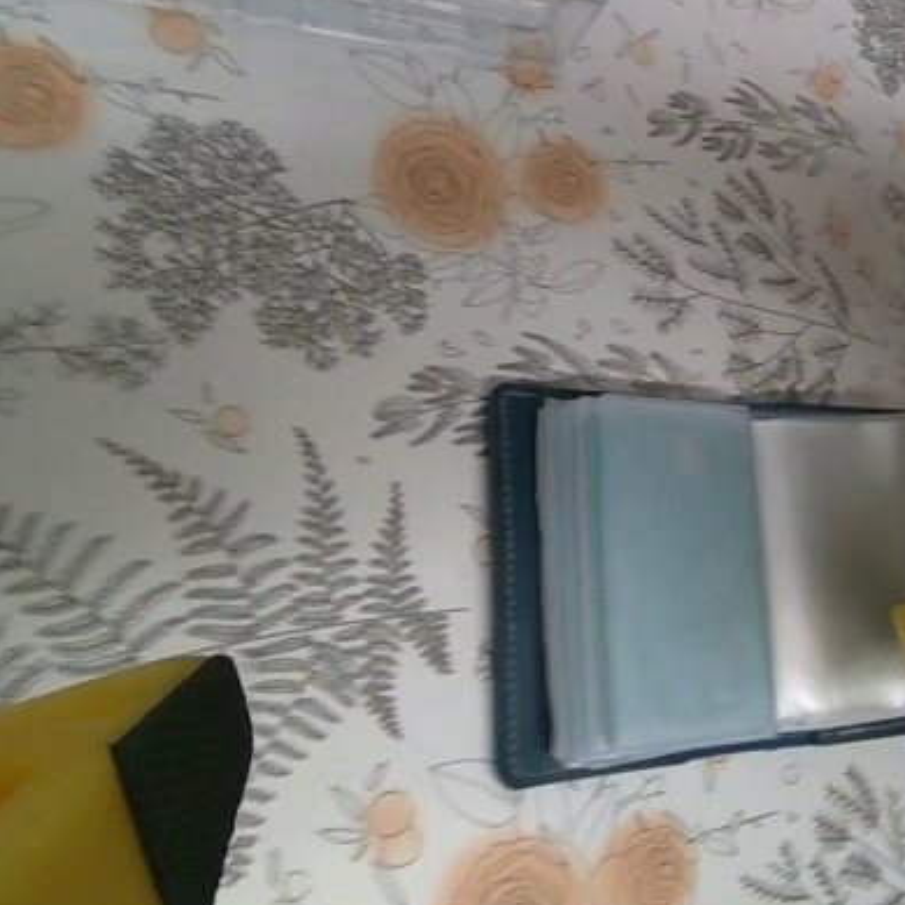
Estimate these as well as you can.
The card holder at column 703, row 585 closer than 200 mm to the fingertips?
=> Yes.
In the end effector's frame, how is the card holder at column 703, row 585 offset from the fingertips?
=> Right 38 mm; down 97 mm; forward 135 mm.
